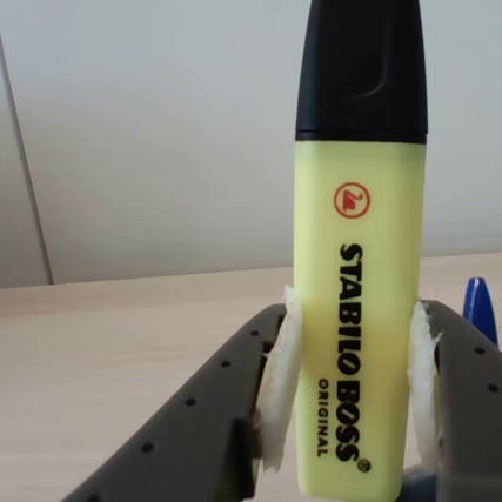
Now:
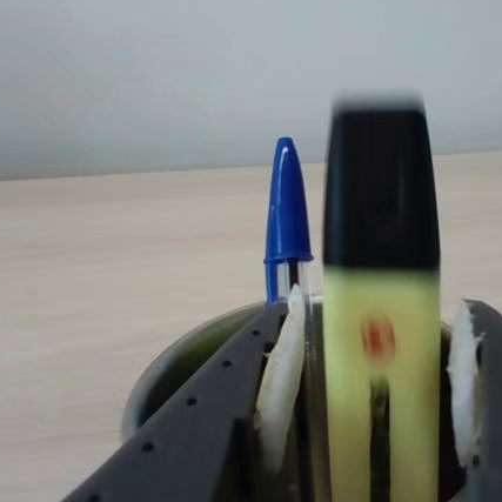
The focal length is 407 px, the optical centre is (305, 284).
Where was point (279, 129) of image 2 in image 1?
hidden
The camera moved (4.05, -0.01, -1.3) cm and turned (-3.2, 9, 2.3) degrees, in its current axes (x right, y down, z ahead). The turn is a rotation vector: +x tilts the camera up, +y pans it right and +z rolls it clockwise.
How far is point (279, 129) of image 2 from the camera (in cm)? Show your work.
In image 1: hidden, so can't triangulate
Depth ≈ 59.4 cm
